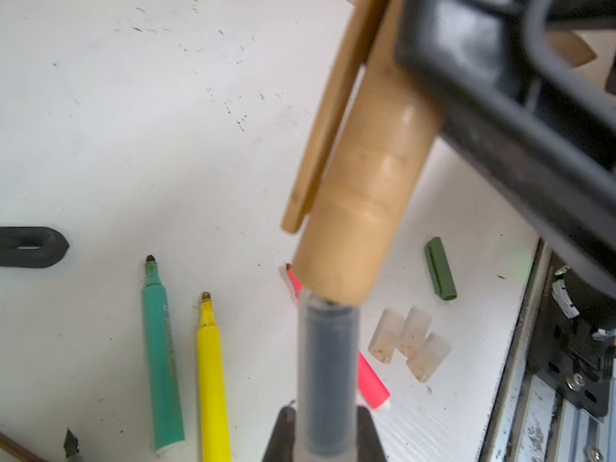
**Estimate how far from the lens the spot at pixel column 306, row 30 is. (Unit: centimetres) Digits only.**
48.1

**Please determine whether the spot at pixel column 500, row 395 is closer to the camera than the spot at pixel column 177, row 460.**
Nope

**Is the spot at pixel column 429, row 452 more in the foreground than the spot at pixel column 161, row 203?**
Yep

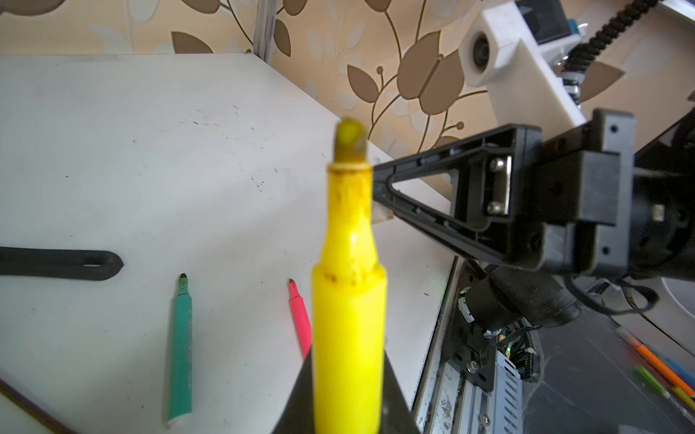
**Estimate how far from the lens the spot at pixel column 166, row 236 is. (Unit: centimetres) Digits only.**
27.2

**Please determine whether the spot at pixel column 621, row 175 is closer to the camera than the spot at pixel column 470, row 304.**
Yep

**Is the spot at pixel column 304, row 347 more in the foreground than the spot at pixel column 425, row 48?**
Yep

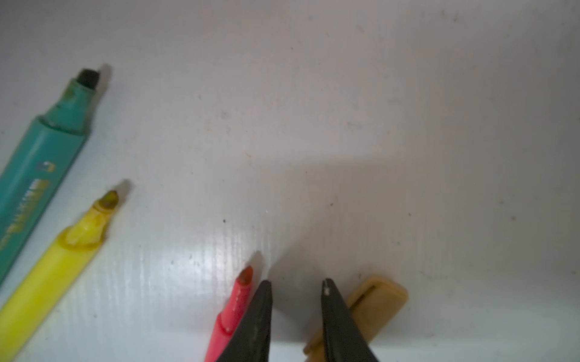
**Estimate how far from the lens the spot at pixel column 504, row 135 is. (Unit: centimetres) Digits only.**
9.0

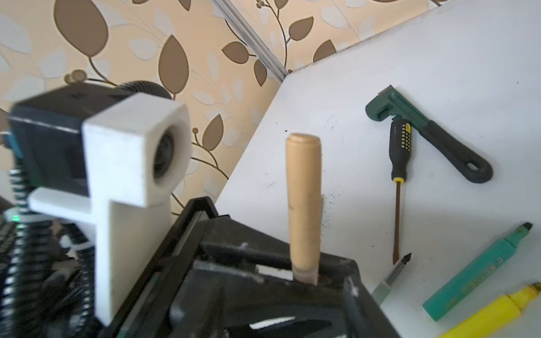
**Estimate how far from the lens the spot at pixel column 358, row 155 is. (Unit: centimetres) Digits only.**
40.8

